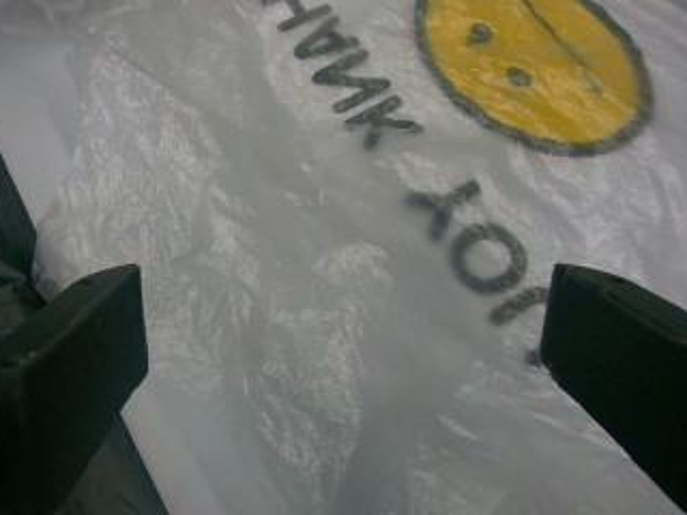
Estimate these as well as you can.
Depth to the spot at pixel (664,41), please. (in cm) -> Approx. 21.3 cm
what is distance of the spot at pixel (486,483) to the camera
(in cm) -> Approx. 14.7 cm
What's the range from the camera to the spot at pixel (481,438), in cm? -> Approx. 15.2 cm
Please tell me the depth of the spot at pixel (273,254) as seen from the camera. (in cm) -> Approx. 17.2 cm
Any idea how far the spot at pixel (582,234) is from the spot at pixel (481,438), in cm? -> Approx. 8.3 cm
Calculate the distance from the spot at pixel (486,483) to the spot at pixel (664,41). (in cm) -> Approx. 19.9 cm
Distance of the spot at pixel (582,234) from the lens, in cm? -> Approx. 17.8 cm
